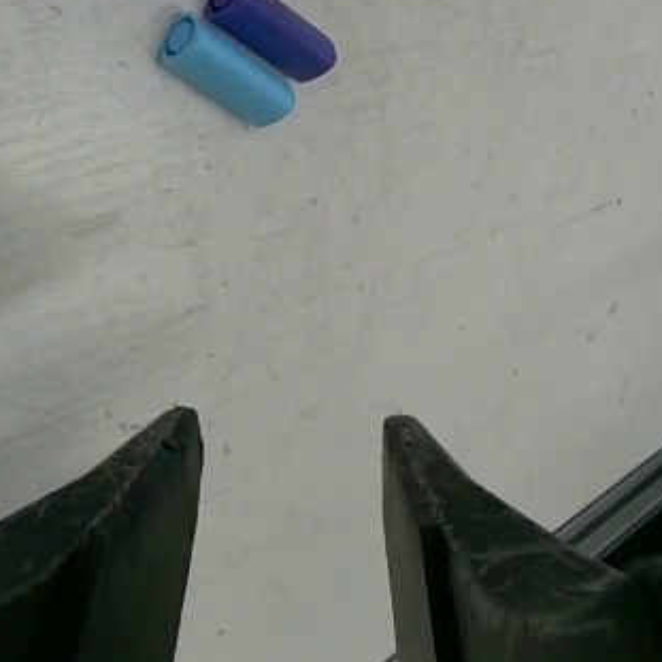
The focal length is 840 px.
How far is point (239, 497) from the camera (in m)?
0.243
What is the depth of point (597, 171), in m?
0.303
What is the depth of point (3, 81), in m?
0.159
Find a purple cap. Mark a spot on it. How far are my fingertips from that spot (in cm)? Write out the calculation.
Where the fingertips would meet: at (288, 432), depth ~ 14.9 cm
Purple cap: at (241, 9), depth ~ 17.6 cm
Ahead = object depth - fingertip depth = 17.6 - 14.9 = 2.7 cm
Right of the fingertips ~ -1.1 cm
Down from the fingertips ~ -8.6 cm
Distance = sqrt(ahead**2 + right**2 + down**2) = sqrt(2.7**2 + (-1.1)**2 + (-8.6)**2) = 9.1 cm
